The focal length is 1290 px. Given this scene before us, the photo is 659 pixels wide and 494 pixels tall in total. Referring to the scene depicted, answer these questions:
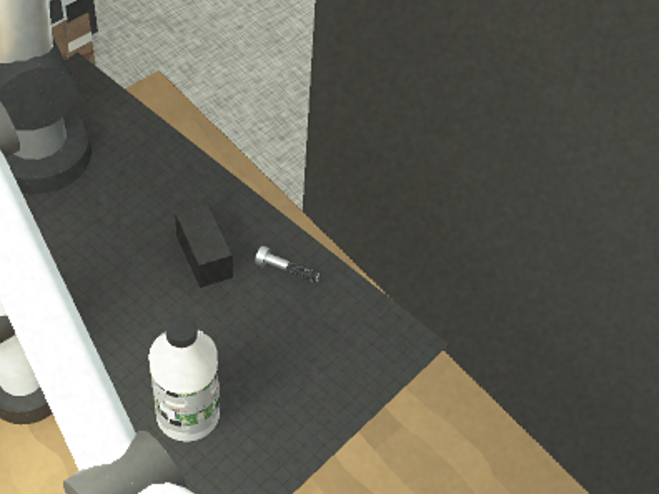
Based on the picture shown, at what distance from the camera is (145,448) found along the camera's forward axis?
91.9 centimetres

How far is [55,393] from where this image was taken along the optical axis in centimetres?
93.6

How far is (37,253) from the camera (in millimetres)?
970

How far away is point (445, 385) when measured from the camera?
4.622 feet

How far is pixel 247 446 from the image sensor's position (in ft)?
4.43

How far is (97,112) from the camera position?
63.25 inches

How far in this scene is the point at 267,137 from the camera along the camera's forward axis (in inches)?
106.03
